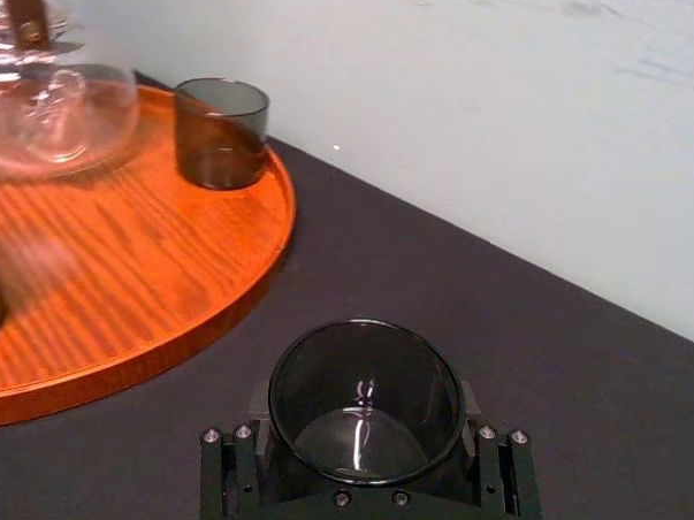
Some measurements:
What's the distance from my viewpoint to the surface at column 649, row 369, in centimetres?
27.6 centimetres
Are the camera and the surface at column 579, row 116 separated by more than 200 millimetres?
yes
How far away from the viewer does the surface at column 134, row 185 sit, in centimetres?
31.7 centimetres
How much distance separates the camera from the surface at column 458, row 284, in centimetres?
30.6 centimetres
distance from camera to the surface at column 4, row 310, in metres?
0.215 metres
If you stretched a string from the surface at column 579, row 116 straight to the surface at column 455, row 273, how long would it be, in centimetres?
13.1 centimetres
